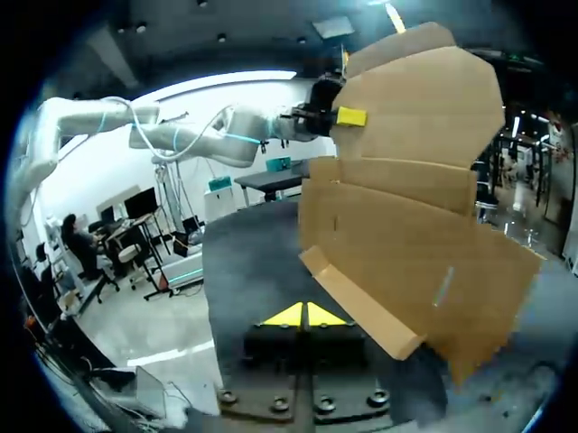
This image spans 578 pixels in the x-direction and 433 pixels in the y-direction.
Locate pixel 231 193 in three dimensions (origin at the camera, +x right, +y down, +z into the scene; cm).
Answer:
(-107.1, -57.9, 269.8)

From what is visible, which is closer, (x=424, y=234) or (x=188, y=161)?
(x=424, y=234)

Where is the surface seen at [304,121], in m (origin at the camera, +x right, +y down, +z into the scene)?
(0.004, -0.193, 0.292)

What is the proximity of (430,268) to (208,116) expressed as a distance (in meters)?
3.354

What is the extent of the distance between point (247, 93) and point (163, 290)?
320.1 centimetres

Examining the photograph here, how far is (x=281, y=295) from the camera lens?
0.941 feet

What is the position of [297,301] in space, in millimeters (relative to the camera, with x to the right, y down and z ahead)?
(-7, 105, 270)

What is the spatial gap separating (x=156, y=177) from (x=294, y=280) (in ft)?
5.696

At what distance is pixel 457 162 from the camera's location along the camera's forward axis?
113 millimetres

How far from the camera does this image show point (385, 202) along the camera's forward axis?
0.653ft

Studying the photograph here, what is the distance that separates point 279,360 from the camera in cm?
6.3

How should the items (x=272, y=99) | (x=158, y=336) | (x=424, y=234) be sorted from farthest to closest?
(x=272, y=99)
(x=158, y=336)
(x=424, y=234)

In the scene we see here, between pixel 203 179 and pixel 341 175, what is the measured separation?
2.914 meters

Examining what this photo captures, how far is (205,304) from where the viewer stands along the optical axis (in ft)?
4.302

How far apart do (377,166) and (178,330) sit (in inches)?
60.92

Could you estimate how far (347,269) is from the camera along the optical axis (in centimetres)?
29.3

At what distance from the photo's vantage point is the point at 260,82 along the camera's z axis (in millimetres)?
2558

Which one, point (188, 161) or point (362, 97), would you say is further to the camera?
point (188, 161)

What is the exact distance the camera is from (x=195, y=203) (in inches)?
104.42

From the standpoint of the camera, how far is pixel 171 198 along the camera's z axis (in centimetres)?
144.1

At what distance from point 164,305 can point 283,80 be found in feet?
12.754

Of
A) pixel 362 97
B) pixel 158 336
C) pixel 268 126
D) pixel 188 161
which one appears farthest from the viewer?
pixel 188 161

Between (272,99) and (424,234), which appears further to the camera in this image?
(272,99)
